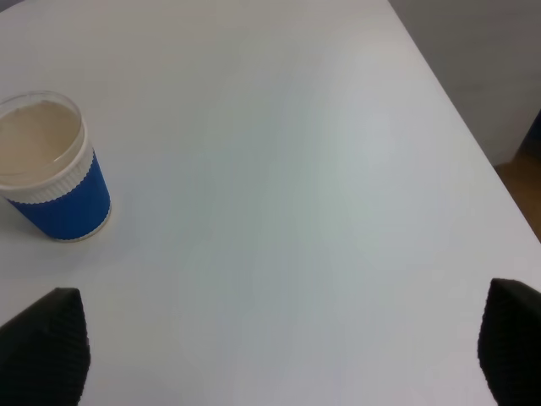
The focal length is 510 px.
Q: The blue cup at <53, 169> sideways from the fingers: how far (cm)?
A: Close to 14.4 cm to the left.
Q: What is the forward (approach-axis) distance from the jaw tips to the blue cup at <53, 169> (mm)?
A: Estimated 219 mm.
